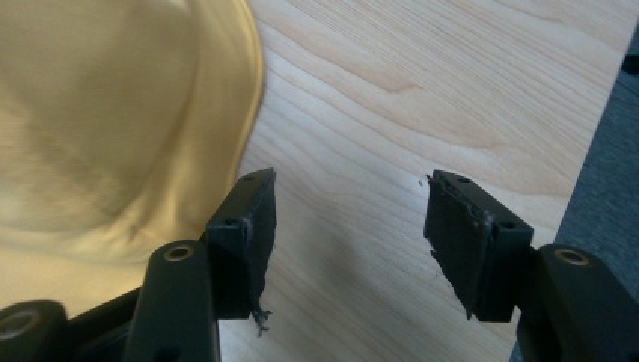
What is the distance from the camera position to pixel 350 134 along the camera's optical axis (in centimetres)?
15.5

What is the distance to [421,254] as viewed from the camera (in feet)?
0.47

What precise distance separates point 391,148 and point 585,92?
123mm

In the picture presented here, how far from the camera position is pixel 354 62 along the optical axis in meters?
0.17

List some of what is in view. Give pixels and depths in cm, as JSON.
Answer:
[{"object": "brim", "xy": [225, 113], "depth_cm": 13.5}]

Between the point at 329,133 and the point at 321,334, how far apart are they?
0.09 metres

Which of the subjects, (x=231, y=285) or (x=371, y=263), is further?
(x=371, y=263)

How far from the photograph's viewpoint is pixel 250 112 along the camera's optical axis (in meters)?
0.15

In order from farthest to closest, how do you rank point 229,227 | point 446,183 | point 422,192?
1. point 422,192
2. point 446,183
3. point 229,227

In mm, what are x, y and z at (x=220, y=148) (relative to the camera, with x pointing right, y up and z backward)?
(-40, 13, -132)

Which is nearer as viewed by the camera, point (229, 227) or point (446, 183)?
point (229, 227)

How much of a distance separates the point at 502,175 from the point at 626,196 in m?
1.04

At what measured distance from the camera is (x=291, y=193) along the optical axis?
143 millimetres

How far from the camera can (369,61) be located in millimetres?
169

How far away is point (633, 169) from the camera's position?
35.99 inches

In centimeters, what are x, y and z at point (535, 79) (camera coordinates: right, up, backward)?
(12.0, 5.6, -18.0)

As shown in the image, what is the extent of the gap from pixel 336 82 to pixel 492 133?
0.272ft

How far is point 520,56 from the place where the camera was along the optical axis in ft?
0.60
